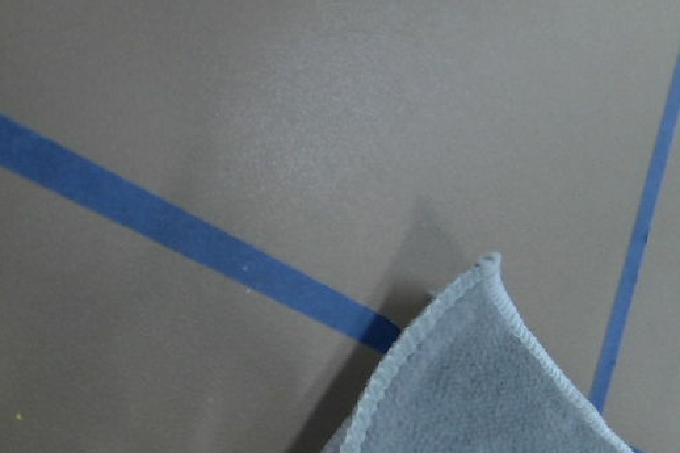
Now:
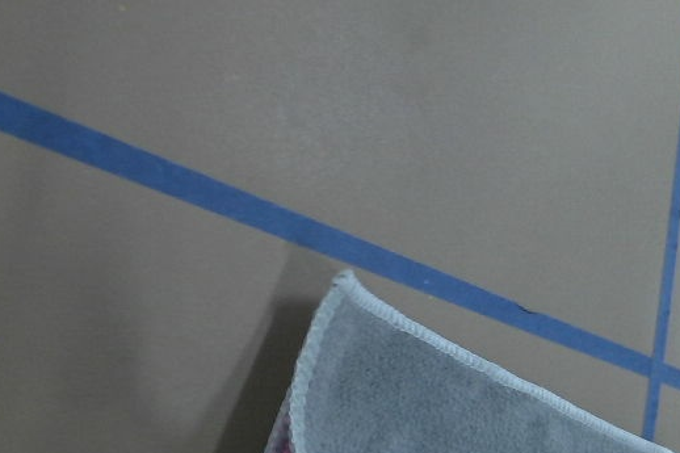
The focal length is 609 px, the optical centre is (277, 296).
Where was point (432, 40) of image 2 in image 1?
out of view
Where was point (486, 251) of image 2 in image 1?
[353, 241]
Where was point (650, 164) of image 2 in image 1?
[612, 168]
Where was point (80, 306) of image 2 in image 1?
out of view
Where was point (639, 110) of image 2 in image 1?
[606, 96]
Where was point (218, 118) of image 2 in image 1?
out of view
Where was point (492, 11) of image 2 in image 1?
out of view
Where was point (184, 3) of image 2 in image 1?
out of view
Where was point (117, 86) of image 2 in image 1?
out of view
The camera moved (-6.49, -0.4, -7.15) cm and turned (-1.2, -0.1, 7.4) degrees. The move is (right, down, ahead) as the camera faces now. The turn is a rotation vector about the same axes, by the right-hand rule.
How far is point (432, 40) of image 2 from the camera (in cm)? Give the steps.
In image 1: out of view, so can't triangulate
Depth by eye: about 23.5 cm
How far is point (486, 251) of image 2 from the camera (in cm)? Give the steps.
In image 1: (353, 241)
Lens distortion: small
Without the rotation = (353, 241) rotated by (1.2, 0.1, -7.4) degrees = (346, 219)
Disparity in x = 346 - 486 = -140 px
Pixels from centre = 346 - 277 = 69 px
Depth = (focal length * move right - pixels from centre * move ahead) / disparity = (609 * (-6.49) - 69 * (-7.15)) / (-140) = (-3952.41 - (-493.35)) / (-140) = -3459.06 / (-140) = 24.7 cm
